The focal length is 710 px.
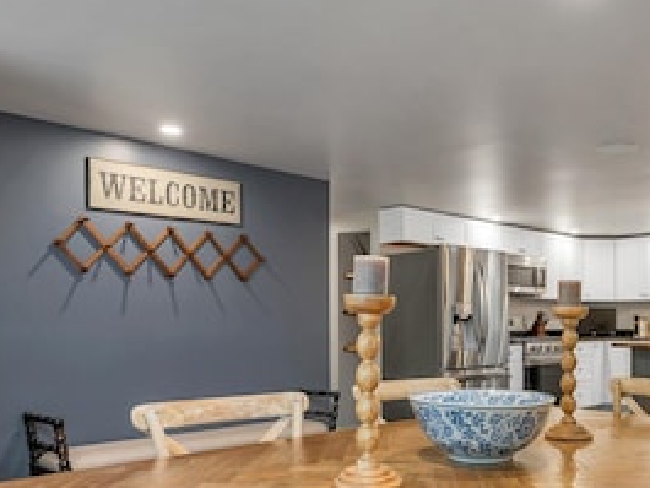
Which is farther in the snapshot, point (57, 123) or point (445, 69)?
point (57, 123)

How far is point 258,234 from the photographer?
4.92m

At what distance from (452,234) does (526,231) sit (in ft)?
4.05

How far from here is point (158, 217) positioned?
14.6 feet

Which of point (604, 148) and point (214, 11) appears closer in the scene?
point (214, 11)

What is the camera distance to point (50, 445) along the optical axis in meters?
3.75

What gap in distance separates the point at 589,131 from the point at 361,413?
9.06 ft

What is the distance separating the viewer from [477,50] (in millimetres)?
2722

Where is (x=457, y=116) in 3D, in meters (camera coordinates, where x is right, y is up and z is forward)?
(0.68, 0.64, 3.60)

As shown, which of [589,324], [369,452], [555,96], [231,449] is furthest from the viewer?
[589,324]

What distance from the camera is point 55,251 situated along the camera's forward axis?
4.09m

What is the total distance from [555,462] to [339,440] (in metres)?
0.64

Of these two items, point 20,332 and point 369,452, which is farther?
point 20,332

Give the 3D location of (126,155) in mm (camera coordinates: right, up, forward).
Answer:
(-1057, 478, 4389)

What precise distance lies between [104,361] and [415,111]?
2.17 meters

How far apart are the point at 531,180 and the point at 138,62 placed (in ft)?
9.37

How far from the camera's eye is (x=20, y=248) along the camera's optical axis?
13.1 feet

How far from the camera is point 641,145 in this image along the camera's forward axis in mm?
3881

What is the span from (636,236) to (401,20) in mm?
6308

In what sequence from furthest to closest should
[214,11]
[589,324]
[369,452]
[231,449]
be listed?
[589,324], [214,11], [231,449], [369,452]

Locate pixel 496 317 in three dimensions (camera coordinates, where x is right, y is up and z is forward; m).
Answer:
(1.53, -0.65, 6.14)

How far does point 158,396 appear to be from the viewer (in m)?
4.37

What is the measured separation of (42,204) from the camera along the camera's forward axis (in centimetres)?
408
